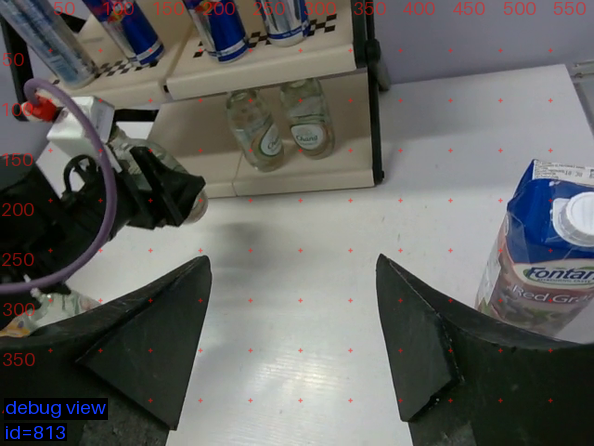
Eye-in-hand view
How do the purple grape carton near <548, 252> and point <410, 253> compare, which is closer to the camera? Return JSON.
{"estimate": "purple grape carton near <548, 252>"}
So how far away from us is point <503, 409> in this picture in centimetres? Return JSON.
{"estimate_cm": 5.6}
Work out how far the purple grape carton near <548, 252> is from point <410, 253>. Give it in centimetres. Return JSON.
{"estimate_cm": 25.4}
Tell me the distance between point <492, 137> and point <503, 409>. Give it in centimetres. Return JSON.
{"estimate_cm": 57.7}
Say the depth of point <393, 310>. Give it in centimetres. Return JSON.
{"estimate_cm": 11.7}
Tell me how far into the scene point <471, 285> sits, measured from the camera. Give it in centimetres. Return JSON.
{"estimate_cm": 44.2}
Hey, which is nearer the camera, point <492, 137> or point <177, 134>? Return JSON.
{"estimate": "point <492, 137>"}
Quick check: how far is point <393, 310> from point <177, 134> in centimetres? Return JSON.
{"estimate_cm": 69.5}
